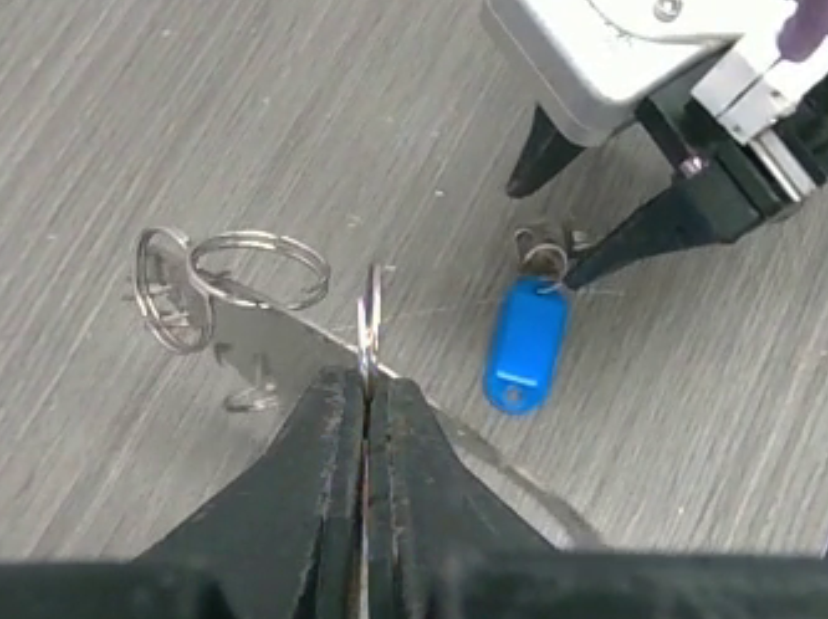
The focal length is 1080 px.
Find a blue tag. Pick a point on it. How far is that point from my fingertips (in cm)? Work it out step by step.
Where the fingertips would meet: pixel (359, 392), depth ~ 14.9 cm
Blue tag: pixel (535, 304), depth ~ 38.1 cm
Forward = object depth - fingertip depth = 38.1 - 14.9 = 23.2 cm
Right of the fingertips ~ 5.9 cm
Down from the fingertips ~ -0.3 cm
Straight-line distance = sqrt(forward**2 + right**2 + down**2) = sqrt(23.2**2 + 5.9**2 + (-0.3)**2) = 23.9 cm
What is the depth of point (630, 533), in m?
0.355
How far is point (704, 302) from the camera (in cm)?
38.2
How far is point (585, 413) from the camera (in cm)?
37.0
